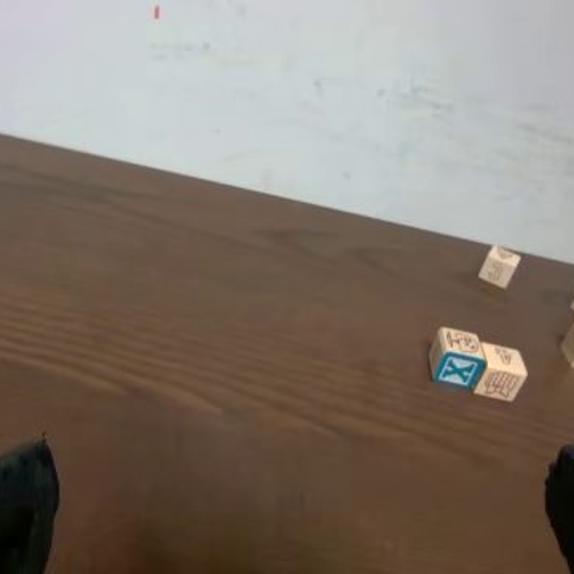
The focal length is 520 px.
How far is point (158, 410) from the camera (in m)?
0.310
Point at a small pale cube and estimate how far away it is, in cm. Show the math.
Pixel: (503, 377)
Edge pixels: (497, 397), (506, 348)
Size in the image = √((506 - 497)² + (397 - 348)²) = 50 px
True size ≈ 3.6 cm
Distance from the camera = focal length · true size / size in the image = 520 · 3.6 / 50 = 37.4 cm
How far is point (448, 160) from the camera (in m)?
0.575
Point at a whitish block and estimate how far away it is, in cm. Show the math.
Pixel: (456, 357)
Edge pixels: (451, 383), (463, 331)
Size in the image = √((463 - 451)² + (383 - 331)²) = 53 px
True size ≈ 4.0 cm
Distance from the camera = focal length · true size / size in the image = 520 · 4.0 / 53 = 39.2 cm
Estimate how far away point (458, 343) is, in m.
0.383
